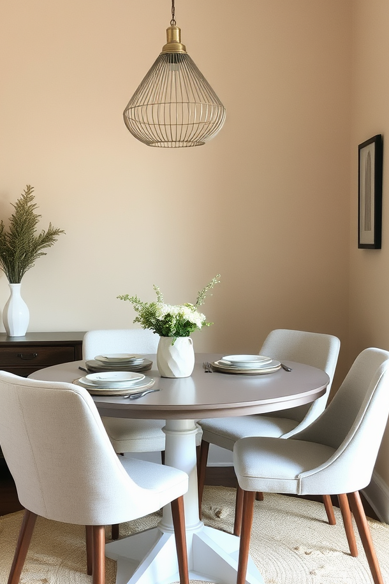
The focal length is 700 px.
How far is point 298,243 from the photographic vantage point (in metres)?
4.11

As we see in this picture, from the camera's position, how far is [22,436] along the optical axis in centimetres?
210

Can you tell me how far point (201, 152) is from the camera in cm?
407

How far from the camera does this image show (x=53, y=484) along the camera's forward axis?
209 centimetres

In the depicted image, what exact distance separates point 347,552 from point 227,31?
2850 millimetres

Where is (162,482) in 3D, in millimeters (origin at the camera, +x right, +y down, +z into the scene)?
(-104, 626, 2282)

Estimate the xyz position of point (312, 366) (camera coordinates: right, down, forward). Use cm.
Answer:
(51, 33, 305)

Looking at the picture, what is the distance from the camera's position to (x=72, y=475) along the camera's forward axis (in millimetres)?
2049

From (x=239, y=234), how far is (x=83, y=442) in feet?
7.56

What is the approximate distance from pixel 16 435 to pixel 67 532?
1.14 m

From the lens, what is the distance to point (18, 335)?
3.85 m

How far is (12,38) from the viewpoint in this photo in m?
3.98

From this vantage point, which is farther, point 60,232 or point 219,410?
point 60,232

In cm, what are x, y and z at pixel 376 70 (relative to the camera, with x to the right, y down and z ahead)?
(90, -110, 352)

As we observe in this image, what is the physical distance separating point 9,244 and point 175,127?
113 centimetres

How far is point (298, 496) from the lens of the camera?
3554 mm

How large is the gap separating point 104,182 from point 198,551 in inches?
86.2

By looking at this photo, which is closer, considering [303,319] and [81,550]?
[81,550]

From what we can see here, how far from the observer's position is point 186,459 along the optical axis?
8.91 feet

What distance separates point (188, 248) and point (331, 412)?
1553 millimetres

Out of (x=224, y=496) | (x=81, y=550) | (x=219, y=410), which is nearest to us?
(x=219, y=410)

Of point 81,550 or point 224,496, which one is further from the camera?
point 224,496

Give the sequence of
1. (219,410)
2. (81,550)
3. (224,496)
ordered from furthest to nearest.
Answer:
(224,496), (81,550), (219,410)
